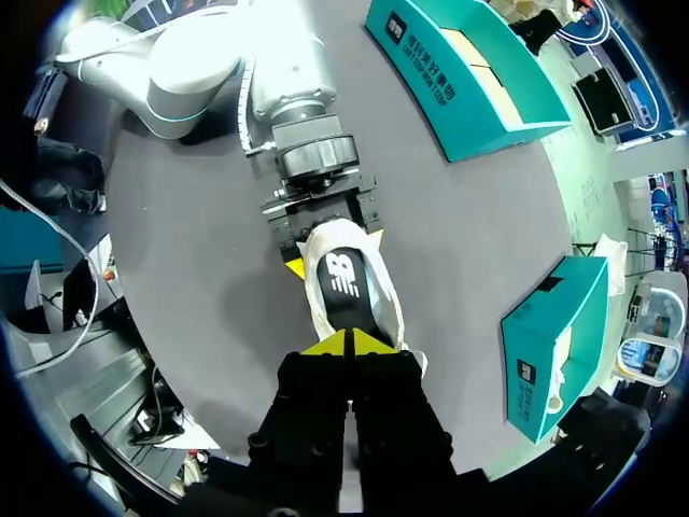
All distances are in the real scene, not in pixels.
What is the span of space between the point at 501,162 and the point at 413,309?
334mm

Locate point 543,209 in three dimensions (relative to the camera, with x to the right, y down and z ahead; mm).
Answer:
(441, -87, 377)

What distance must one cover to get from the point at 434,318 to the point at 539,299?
9.59 inches

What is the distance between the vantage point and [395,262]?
32.4 centimetres

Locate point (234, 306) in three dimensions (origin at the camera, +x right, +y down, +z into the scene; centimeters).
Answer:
(-16.5, 8.3, 29.0)

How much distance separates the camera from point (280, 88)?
174 mm

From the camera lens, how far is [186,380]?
0.890 ft

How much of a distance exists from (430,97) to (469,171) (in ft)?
0.48

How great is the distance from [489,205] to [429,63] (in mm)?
264

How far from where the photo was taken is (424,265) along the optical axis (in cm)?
33.1

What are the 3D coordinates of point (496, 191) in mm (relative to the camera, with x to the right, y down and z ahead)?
(275, -106, 354)

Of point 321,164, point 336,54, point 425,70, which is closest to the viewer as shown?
point 321,164

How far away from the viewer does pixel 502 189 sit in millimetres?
357

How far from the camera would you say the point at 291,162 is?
6.72 inches

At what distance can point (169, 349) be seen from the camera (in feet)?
0.88

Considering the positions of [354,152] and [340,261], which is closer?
[354,152]

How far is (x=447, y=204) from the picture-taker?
33.7cm

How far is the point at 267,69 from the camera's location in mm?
165

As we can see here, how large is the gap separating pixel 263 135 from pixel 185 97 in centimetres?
15.6

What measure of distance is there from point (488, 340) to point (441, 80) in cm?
45.5

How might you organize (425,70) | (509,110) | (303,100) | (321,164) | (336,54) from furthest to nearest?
(509,110), (336,54), (425,70), (303,100), (321,164)

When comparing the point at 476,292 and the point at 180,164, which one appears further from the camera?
the point at 476,292

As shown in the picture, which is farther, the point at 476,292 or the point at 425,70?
the point at 476,292
